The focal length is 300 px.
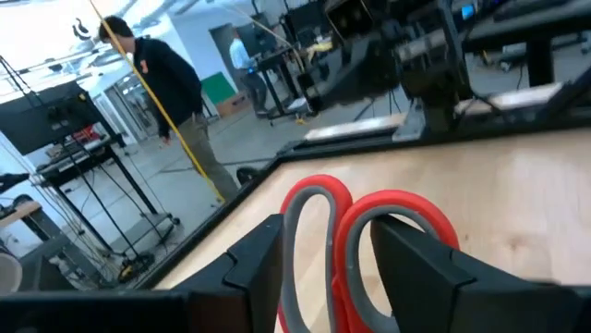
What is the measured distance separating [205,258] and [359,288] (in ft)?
1.423

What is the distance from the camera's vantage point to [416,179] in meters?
0.436

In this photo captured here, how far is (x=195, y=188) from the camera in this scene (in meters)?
3.406

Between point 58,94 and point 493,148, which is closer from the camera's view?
point 493,148

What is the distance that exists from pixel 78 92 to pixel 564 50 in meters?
3.968

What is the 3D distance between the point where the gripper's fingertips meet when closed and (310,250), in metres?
0.299

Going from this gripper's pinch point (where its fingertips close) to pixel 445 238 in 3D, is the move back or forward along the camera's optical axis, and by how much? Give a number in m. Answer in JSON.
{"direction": "back", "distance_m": 0.021}

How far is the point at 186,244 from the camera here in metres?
0.531

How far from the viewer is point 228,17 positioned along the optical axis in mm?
5052

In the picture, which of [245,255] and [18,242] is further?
[18,242]

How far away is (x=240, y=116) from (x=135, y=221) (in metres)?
3.017

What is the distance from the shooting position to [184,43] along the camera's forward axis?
5.060 metres

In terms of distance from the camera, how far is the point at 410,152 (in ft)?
1.689

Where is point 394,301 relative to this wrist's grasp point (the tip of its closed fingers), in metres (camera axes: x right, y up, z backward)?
(0.018, -0.019, 0.023)

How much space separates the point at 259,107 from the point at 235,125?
28.30 inches

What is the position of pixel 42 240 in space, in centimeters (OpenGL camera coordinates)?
(-178.6, -49.5, -206.3)

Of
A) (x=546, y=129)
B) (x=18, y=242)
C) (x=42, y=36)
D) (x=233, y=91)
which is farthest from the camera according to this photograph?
(x=233, y=91)

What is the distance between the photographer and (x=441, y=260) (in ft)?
0.223

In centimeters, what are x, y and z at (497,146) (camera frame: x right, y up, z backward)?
(28.5, 3.3, -42.4)

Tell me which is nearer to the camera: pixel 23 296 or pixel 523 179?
pixel 23 296

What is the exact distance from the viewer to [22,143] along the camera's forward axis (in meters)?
2.057

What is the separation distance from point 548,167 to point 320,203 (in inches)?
11.78

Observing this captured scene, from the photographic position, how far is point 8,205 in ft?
6.389

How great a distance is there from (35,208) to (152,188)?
75.52 inches

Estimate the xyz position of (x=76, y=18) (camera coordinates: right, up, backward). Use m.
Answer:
(-3.235, 2.212, -4.313)

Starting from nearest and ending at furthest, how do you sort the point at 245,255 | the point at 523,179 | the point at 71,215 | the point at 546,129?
1. the point at 245,255
2. the point at 523,179
3. the point at 546,129
4. the point at 71,215

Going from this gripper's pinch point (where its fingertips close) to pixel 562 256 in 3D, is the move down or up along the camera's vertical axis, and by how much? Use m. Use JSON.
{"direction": "down", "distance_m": 0.054}
